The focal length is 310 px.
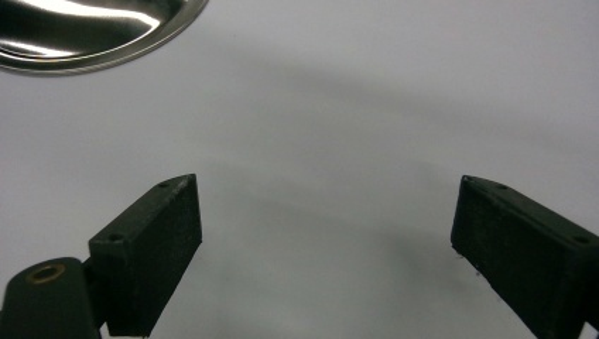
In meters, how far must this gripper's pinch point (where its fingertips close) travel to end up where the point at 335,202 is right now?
0.01

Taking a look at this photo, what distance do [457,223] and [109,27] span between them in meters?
0.18

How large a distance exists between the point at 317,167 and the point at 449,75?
3.40 inches

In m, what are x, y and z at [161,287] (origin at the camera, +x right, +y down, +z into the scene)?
(-0.031, 0.027, 0.069)

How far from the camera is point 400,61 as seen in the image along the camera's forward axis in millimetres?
158

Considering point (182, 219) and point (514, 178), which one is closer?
point (182, 219)

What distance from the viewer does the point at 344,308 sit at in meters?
0.11

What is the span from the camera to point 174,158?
0.13 metres

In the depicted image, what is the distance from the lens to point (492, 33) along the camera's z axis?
16.9cm

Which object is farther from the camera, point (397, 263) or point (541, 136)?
point (541, 136)

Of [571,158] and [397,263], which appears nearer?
[397,263]

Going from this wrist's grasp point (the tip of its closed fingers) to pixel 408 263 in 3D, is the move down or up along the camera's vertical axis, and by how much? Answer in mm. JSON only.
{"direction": "down", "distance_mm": 28}

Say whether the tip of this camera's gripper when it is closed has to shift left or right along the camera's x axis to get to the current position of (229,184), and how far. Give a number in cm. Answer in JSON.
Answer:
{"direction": "left", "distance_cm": 3.7}

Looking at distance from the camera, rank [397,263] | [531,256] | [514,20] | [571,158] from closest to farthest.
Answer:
[531,256], [397,263], [571,158], [514,20]

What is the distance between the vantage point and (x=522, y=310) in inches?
2.64

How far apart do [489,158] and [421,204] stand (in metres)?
0.04

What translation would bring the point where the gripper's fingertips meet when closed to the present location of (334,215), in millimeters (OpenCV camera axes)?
(5, 12, 9)

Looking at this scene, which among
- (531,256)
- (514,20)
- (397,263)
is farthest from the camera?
(514,20)

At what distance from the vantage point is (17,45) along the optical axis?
0.499 feet

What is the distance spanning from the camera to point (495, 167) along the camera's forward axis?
0.13m

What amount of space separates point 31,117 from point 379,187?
0.16m

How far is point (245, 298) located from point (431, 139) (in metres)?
0.10

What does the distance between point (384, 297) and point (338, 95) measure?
0.296 feet

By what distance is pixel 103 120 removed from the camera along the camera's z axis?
138 mm

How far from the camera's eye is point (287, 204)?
4.83 inches

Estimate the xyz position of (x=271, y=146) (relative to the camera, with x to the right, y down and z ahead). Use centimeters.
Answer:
(-1.2, -1.0, 13.4)

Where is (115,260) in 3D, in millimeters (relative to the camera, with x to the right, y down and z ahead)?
(-35, 17, 58)
